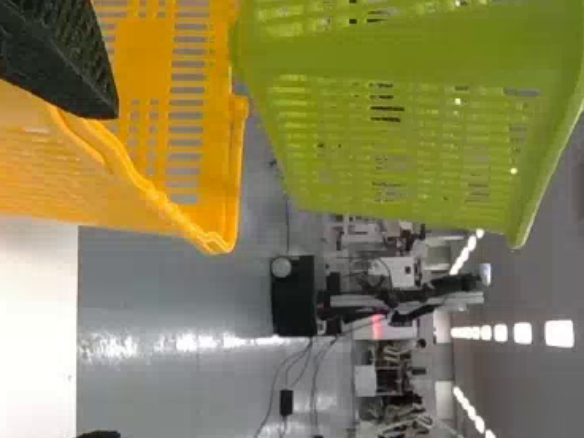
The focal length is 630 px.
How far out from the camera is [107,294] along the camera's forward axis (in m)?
2.215

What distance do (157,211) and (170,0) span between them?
263mm

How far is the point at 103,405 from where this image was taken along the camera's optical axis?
2132 millimetres

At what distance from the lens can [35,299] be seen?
0.588 metres

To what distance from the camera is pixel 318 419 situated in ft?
20.290

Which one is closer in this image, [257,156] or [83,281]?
[83,281]

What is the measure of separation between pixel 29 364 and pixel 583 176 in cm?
572.4

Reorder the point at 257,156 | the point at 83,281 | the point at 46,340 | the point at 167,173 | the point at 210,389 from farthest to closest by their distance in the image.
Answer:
1. the point at 257,156
2. the point at 210,389
3. the point at 83,281
4. the point at 46,340
5. the point at 167,173

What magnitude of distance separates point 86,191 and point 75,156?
6.4 centimetres

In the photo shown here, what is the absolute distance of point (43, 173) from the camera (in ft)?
1.265

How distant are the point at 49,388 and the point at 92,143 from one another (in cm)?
37.5

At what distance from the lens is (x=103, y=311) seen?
85.82 inches

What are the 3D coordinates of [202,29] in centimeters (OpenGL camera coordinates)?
(-7.4, 16.1, -56.1)

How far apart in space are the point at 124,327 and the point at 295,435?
3.197m

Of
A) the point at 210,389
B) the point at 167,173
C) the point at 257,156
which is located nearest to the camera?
the point at 167,173

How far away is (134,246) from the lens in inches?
96.61

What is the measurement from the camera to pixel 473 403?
8.485 meters

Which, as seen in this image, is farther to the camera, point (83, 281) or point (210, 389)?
point (210, 389)

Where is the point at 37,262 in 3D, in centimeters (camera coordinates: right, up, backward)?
(-22.8, -4.1, -59.5)

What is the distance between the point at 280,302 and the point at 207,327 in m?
1.377

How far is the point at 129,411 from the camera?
2.308 meters

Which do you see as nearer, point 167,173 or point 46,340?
point 167,173

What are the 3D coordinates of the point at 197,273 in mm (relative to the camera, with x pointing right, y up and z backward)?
(-449, -271, -3103)
